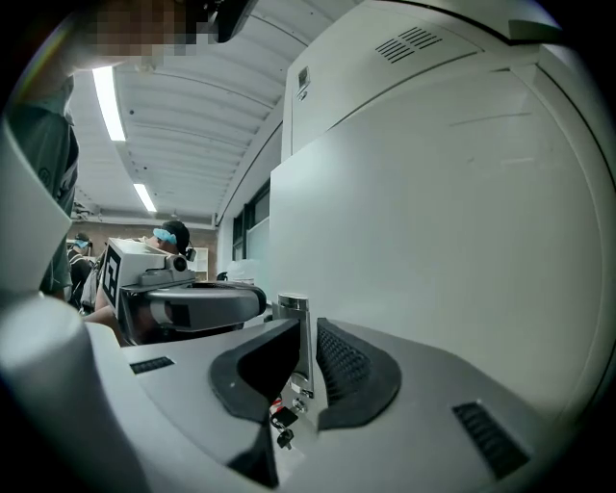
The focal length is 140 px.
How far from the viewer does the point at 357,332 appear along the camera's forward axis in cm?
8.0

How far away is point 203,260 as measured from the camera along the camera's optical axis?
3462 millimetres

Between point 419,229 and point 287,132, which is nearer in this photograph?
point 419,229

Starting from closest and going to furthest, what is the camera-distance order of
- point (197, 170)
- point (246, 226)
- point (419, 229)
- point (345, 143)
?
point (419, 229), point (345, 143), point (197, 170), point (246, 226)

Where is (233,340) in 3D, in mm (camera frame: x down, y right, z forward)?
(49, -40, 65)

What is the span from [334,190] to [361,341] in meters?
0.119

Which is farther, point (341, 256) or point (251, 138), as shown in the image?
point (251, 138)

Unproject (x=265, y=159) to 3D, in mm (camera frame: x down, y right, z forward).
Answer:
(-1138, -546, 1645)

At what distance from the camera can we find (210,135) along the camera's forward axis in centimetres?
133.1

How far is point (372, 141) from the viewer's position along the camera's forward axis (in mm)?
99

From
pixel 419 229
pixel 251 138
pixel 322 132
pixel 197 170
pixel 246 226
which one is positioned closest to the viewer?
pixel 419 229

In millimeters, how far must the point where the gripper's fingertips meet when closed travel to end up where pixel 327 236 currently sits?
75

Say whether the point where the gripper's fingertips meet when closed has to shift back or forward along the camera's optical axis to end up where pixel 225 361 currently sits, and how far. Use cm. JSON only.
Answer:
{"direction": "back", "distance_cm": 5.9}

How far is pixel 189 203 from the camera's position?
2.853 m

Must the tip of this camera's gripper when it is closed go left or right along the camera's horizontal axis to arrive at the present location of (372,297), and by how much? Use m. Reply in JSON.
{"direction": "right", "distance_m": 0.053}

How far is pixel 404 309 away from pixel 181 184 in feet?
11.286

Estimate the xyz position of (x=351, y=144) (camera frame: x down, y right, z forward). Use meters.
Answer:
(-0.096, 0.040, 0.115)

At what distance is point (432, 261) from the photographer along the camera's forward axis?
69 millimetres

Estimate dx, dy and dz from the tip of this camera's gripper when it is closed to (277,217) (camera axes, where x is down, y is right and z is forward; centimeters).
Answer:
(-9.5, -3.3, 8.2)

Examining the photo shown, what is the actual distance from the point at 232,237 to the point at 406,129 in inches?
150.38

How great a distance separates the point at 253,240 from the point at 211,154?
1506 millimetres

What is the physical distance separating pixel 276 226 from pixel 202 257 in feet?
14.191

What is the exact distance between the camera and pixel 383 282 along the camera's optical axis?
9.2 cm

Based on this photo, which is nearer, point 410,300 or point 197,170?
point 410,300

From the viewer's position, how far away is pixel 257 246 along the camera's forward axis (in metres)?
2.260

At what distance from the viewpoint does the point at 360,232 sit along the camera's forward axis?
0.106 meters

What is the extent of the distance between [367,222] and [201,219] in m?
4.585
